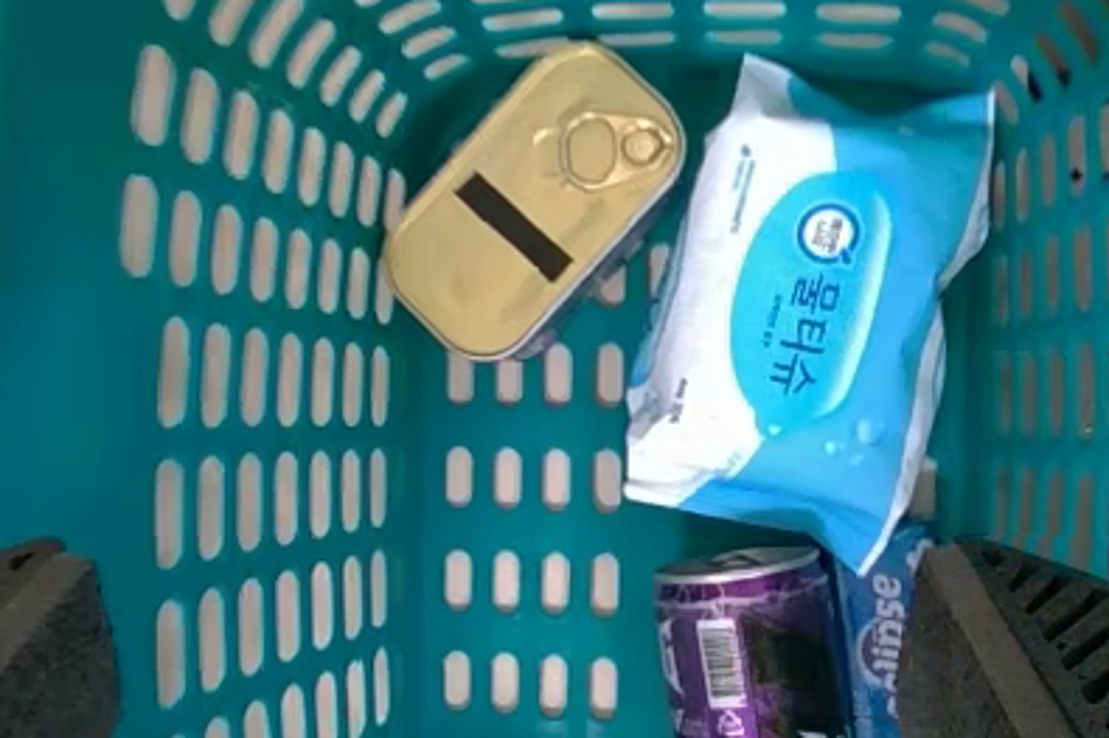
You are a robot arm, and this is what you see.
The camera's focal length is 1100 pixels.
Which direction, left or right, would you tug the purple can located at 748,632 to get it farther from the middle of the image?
Right
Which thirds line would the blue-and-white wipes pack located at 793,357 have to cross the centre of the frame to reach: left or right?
Left
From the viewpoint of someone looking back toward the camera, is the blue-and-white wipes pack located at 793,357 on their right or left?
Left
